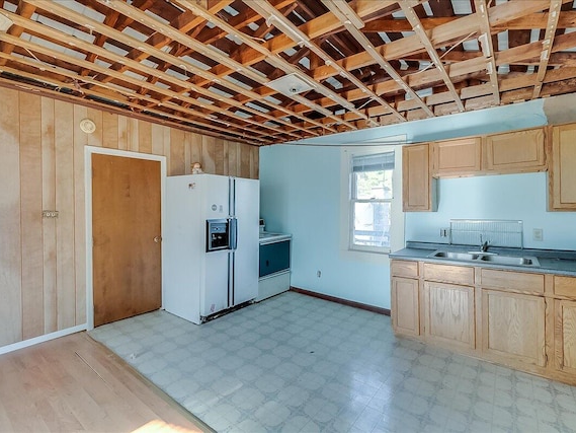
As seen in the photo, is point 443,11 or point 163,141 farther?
point 163,141

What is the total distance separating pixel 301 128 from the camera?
4.03 metres

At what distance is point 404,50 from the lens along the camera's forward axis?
2.08 metres

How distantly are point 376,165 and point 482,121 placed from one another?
133cm

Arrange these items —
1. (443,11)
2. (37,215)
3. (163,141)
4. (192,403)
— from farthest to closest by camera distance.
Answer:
(163,141) > (37,215) > (192,403) > (443,11)

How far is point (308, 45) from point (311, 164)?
286cm

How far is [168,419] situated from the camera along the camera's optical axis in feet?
6.74

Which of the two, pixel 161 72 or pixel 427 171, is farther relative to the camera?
pixel 427 171

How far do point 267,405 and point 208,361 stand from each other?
2.87 ft

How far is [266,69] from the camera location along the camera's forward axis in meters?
2.56

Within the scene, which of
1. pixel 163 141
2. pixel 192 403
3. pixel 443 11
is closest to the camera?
pixel 443 11

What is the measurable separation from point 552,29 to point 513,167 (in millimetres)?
1410

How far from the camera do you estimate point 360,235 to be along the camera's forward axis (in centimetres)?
432

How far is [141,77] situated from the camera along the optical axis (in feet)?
9.06

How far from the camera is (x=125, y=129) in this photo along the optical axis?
12.1 feet

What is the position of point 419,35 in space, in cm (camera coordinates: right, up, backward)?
(86, 118, -189)

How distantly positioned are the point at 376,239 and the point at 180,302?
112 inches

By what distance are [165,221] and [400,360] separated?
11.1 ft

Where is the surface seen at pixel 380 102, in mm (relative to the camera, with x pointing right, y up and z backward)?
(978, 1203, -3074)

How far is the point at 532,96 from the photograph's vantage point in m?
2.90

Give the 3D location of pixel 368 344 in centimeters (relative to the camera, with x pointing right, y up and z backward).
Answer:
(87, -138, -312)

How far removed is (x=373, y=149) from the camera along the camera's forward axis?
4107 millimetres
